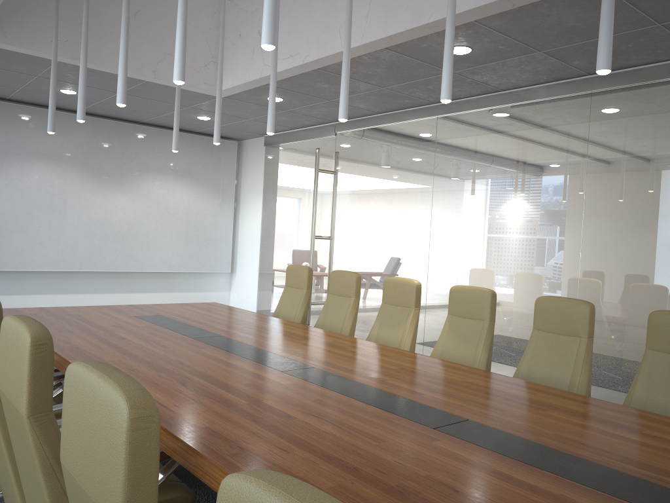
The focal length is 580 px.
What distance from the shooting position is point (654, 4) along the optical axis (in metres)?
4.09

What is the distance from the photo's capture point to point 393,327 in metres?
5.29

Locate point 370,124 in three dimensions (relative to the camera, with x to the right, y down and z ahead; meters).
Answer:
(0.51, -1.81, 8.26)

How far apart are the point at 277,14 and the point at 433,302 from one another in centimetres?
391

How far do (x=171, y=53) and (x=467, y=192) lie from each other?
12.9 feet

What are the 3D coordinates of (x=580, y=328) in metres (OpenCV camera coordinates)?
(1.69, 0.53, 4.00)

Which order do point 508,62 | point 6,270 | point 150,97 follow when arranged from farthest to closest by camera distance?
point 6,270 → point 150,97 → point 508,62

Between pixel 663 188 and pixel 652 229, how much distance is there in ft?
1.24

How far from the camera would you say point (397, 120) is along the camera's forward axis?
309 inches

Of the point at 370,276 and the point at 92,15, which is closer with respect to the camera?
the point at 92,15

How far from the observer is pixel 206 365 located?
3.63m

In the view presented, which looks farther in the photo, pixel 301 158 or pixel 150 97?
pixel 301 158

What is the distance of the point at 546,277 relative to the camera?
242 inches

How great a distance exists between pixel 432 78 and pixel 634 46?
200 centimetres

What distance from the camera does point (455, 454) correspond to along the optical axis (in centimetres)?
233

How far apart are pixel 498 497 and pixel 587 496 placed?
324 mm

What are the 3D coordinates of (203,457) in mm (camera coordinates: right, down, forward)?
(-493, 770, 2170)

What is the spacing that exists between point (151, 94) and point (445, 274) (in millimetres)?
4526

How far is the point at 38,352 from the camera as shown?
175 centimetres

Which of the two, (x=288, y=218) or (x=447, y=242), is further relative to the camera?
(x=288, y=218)

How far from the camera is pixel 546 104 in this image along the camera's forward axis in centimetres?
620

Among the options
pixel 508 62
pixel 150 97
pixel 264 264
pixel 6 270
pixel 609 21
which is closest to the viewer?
pixel 609 21

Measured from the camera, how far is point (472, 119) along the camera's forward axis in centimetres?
694
